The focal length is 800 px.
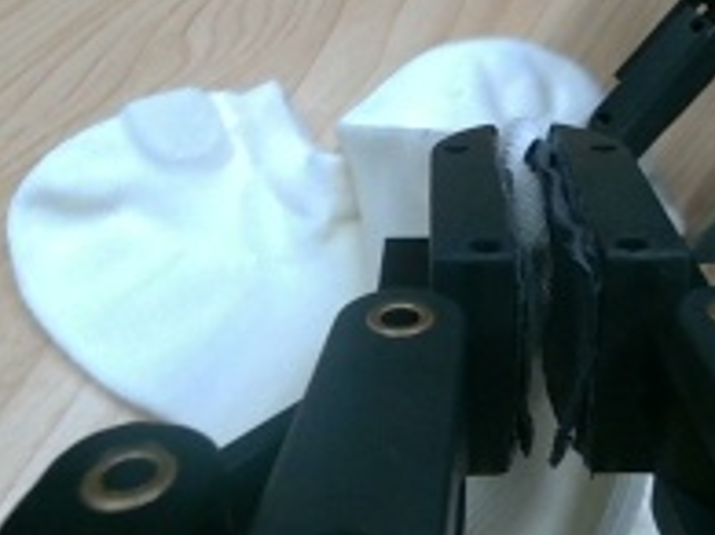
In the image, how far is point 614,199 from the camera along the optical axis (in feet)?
0.287

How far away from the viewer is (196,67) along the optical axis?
215 mm

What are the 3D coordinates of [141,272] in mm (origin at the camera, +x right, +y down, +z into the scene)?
(-44, 1, 173)

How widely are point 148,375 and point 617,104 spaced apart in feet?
0.371

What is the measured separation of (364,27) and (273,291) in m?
0.092

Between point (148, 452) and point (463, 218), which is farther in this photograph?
point (463, 218)

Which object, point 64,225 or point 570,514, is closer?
point 570,514

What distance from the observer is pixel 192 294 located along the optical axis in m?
0.170

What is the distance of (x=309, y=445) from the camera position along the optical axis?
62 mm

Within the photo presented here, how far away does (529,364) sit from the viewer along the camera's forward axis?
8.8 cm

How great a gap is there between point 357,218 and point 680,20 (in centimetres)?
8.3

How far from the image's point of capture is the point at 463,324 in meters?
0.075

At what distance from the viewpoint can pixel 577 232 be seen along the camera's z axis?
0.281ft

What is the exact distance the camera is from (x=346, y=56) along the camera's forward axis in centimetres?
21.6

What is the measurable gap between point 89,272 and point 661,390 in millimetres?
128

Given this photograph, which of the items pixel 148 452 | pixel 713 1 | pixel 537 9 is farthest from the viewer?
pixel 537 9

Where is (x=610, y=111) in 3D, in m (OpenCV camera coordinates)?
(0.056, -0.035, 0.169)
